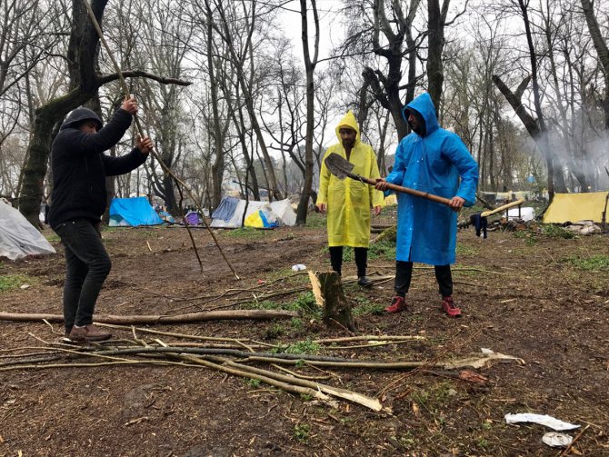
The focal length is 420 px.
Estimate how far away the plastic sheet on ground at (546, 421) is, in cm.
212.5
